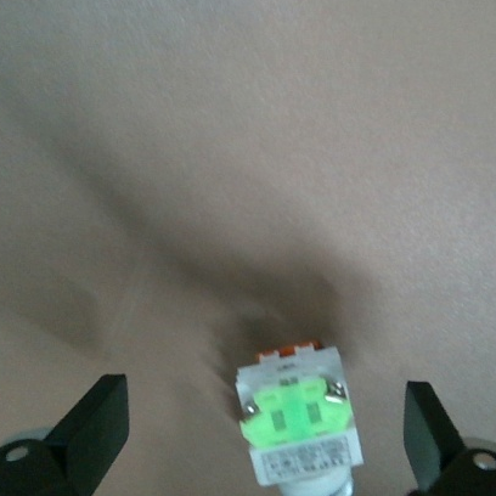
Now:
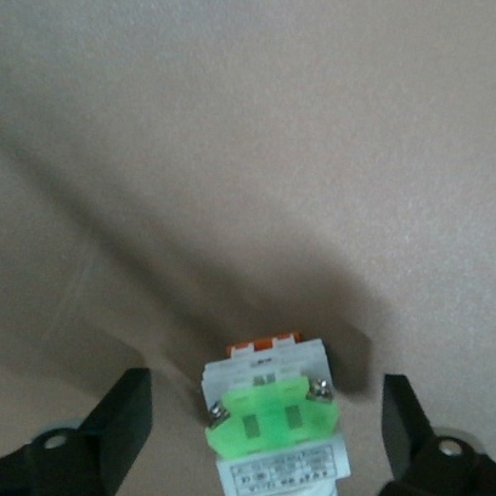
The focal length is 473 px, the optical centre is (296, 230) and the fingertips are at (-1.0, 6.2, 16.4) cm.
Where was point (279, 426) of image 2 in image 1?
[302, 421]
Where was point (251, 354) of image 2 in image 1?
[277, 360]
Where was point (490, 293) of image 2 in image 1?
[484, 305]
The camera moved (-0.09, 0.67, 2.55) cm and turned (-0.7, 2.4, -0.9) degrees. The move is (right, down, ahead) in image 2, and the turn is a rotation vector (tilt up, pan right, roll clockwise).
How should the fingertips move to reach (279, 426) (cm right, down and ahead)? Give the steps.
Same point in image 1: (302, 421)
Lens distortion: small
Without the rotation = (302, 421) rotated by (0.7, -2.4, 0.9) degrees = (279, 414)
Parallax in y = 414 − 426 = -12 px
Pixels from centre = 414 − 230 = 184 px
Depth = (focal length × move down − pixels from centre × move ahead) ÷ parallax = (473 × 0.67 − 184 × 2.55) ÷ (-12) = (316.91 − 469.2) ÷ (-12) = -152.29 ÷ (-12) = 12.7 cm
Right of the camera = (x − centre x) × depth ÷ focal length = (279 − 296) × 12.7 ÷ 473 = -0.5 cm
Down from the camera = (y − centre y) × depth ÷ focal length = (426 − 230) × 12.7 ÷ 473 = 5.3 cm
Offset = (right, down, depth) − fingertips = (-0.5, 5.3, 12.7) − (-1.0, 6.2, 16.4) = (0.5, -0.9, -3.7) cm
Between the fingers? maybe
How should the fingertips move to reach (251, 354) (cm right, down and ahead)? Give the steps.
Same point in image 1: (277, 360)
Lens distortion: small
Without the rotation = (277, 360) rotated by (0.7, -2.4, 0.9) degrees = (255, 354)
Parallax in x = 255 − 251 = 4 px, too small to triangulate
Depth by eye ≈ 14.6 cm
Right of the camera = (x − centre x) × depth ÷ focal length = (251 − 296) × 14.6 ÷ 473 = -1.4 cm
Down from the camera = (y − centre y) × depth ÷ focal length = (354 − 230) × 14.6 ÷ 473 = 3.8 cm
Offset = (right, down, depth) − fingertips = (-1.4, 3.8, 14.6) − (-1.0, 6.2, 16.4) = (-0.4, -2.4, -1.8) cm
Between the fingers? no
